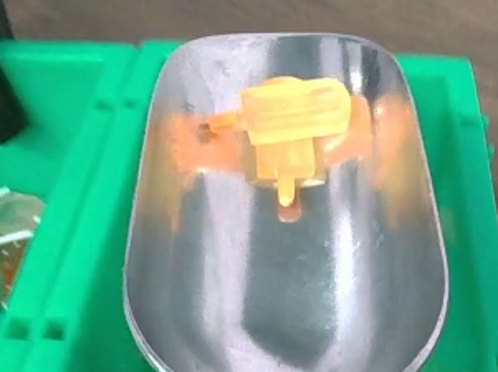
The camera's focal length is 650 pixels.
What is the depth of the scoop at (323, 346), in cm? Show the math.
True span ≈ 4.7 cm
Endpoints: (139, 346), (432, 346)
Span in pixels = 432 - 139 = 293 px
Distance from the camera = focal length * true span / span in pixels = 650 * 4.7 / 293 = 10.4 cm
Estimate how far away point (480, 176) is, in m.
0.196
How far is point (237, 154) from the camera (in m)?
0.134
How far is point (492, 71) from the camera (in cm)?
35.1
